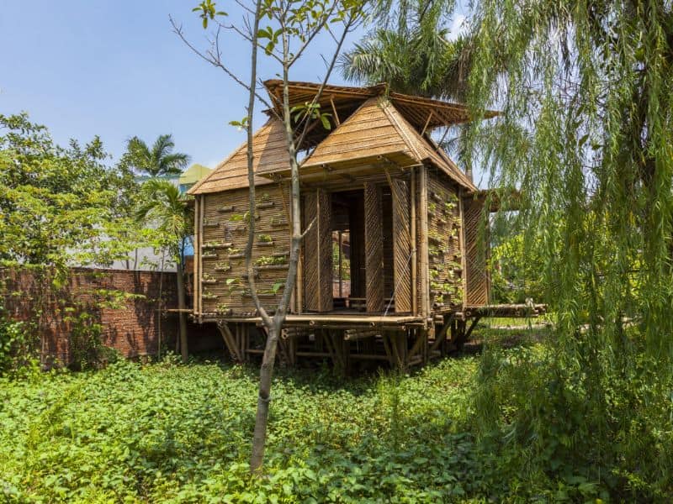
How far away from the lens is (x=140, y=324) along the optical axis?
1088cm

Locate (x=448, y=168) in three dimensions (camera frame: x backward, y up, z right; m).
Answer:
(-9.98, 1.77, 2.37)

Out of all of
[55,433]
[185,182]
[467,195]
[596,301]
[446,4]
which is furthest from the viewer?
[185,182]

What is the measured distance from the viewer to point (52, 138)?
1202 centimetres

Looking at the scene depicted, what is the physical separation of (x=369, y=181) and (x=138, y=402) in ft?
17.6

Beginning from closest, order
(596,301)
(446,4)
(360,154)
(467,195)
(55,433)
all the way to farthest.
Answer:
(596,301) < (446,4) < (55,433) < (360,154) < (467,195)

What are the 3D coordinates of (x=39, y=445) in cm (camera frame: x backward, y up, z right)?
(-488, -200, -307)

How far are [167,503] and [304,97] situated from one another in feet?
25.5

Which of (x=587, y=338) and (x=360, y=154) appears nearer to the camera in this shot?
(x=587, y=338)

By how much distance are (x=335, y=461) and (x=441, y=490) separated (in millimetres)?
1082

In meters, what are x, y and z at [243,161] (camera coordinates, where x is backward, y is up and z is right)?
(-10.20, 1.95, -2.01)

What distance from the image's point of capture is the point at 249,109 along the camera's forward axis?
4336mm

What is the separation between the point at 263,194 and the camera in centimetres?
991

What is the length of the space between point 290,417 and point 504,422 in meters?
2.82

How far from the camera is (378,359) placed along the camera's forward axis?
32.4 feet

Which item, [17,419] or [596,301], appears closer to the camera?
[596,301]

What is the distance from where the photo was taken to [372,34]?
4539mm

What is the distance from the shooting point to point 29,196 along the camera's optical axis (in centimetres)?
855

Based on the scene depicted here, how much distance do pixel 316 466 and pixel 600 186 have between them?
3.37 m

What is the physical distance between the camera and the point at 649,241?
130 inches

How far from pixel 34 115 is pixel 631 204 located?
12.9 meters

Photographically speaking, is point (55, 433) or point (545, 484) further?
point (55, 433)

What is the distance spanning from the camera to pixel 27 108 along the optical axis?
1145 centimetres
